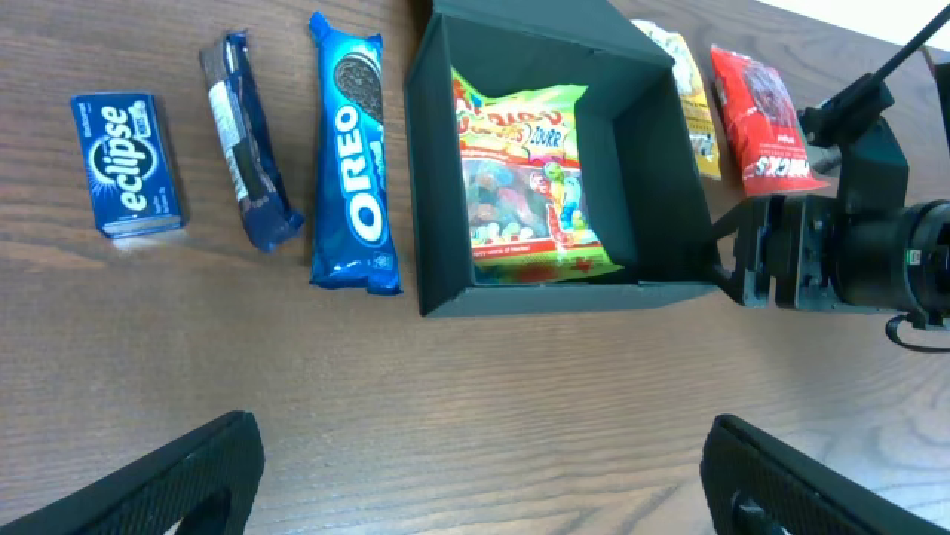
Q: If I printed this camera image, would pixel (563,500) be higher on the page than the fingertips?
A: No.
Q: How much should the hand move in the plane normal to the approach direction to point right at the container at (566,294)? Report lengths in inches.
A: It's 2.1 inches to the right and 2.9 inches down in the gripper's frame.
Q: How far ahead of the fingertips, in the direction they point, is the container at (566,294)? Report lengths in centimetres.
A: Roughly 18.7 centimetres ahead of the tips.
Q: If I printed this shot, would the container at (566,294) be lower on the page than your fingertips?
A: No.
